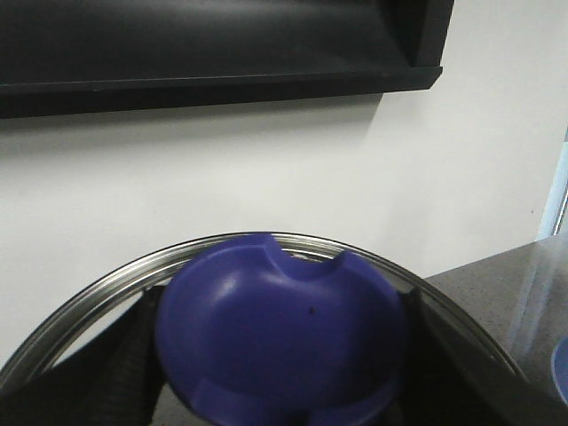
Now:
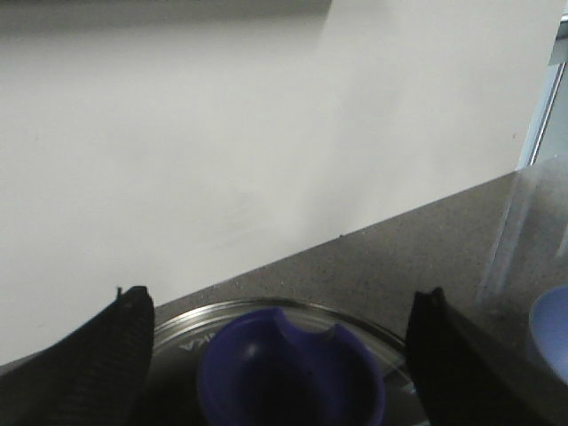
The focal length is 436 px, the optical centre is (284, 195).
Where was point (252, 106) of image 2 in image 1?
[311, 186]
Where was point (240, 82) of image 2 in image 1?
[303, 169]
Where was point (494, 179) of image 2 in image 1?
[515, 249]
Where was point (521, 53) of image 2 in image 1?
[535, 142]
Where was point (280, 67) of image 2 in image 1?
[334, 158]
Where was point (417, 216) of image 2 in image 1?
[444, 279]
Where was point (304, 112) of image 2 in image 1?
[351, 191]
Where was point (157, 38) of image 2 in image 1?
[248, 140]
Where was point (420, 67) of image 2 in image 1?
[446, 155]
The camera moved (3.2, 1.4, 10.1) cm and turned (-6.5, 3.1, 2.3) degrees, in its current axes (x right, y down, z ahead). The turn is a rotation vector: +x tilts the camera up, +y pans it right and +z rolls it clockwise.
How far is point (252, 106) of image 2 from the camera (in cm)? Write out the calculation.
Match in image 1: (311, 186)
Lens distortion: small
Without the rotation = (311, 186) rotated by (6.5, -3.1, -2.3) degrees = (286, 136)
Parallax in x = 286 - 252 = 34 px
Pixels from centre = 286 - 284 = 2 px
Depth = (focal length * move right - pixels from centre * move ahead) / parallax = (436 * 3.2 - 2 * 10.1) / 34 = (1395.2 - 20.2) / 34 = 1375 / 34 = 40.4 cm
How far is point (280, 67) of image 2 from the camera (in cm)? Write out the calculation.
Match in image 1: (334, 158)
Lens distortion: small
Without the rotation = (334, 158) rotated by (6.5, -3.1, -2.3) degrees = (308, 106)
Parallax in y = 106 - 67 = 39 px
Pixels from centre = 106 - 195 = -89 px
Depth = (focal length * move down - pixels from centre * move ahead) / parallax = (436 * 1.4 - (-89) * 10.1) / 39 = (610.4 - (-898.9)) / 39 = 1509.3 / 39 = 38.7 cm
